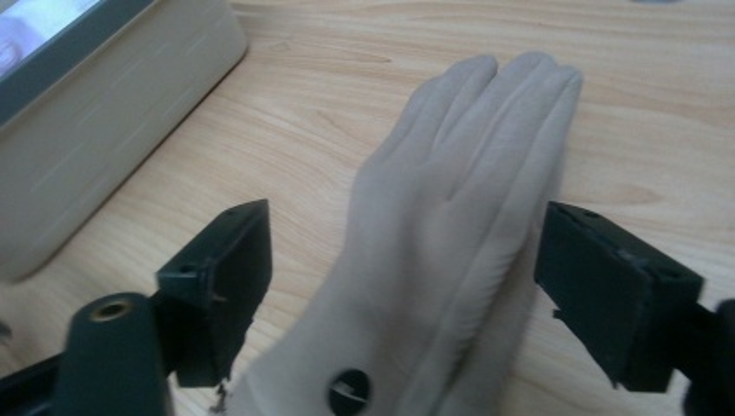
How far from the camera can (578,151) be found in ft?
0.606

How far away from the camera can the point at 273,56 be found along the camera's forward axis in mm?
303

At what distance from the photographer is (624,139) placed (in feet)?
0.597

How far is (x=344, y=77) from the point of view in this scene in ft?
0.868

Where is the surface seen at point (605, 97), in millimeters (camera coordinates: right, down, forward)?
(126, -58, 198)

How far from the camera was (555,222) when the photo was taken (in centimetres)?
8.9

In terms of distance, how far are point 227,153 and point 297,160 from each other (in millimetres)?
55

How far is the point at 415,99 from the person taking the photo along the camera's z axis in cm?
22.0

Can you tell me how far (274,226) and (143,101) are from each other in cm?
13.6

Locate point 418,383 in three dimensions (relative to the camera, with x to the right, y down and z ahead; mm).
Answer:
(18, 63, 134)

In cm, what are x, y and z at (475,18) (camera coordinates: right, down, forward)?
(7.6, -13.3, 26.2)

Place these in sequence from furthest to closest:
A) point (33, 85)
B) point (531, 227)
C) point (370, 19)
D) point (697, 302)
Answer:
point (370, 19) > point (33, 85) > point (531, 227) > point (697, 302)

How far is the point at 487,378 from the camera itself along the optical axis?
0.443 feet

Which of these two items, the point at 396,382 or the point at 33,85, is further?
the point at 33,85

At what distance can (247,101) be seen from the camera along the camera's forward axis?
0.278 m

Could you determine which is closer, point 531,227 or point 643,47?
point 531,227

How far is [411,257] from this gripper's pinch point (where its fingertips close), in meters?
0.054

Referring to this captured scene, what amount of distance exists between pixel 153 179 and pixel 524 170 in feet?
0.768

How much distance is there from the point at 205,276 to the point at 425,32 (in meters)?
0.255

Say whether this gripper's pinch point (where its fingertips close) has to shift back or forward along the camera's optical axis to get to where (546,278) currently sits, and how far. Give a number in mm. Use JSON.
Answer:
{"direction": "back", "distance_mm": 19}

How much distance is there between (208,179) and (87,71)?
89 mm

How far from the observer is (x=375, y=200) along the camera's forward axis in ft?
0.605

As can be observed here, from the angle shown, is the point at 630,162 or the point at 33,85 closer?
the point at 630,162

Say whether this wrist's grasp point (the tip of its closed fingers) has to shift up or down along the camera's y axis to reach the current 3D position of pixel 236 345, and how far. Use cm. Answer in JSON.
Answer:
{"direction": "down", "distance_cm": 2.2}

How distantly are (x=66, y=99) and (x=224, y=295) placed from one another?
0.713 feet

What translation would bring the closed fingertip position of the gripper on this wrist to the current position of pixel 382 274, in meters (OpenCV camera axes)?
(-0.002, 0.023, 0.051)

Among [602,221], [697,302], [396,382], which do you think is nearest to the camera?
[697,302]
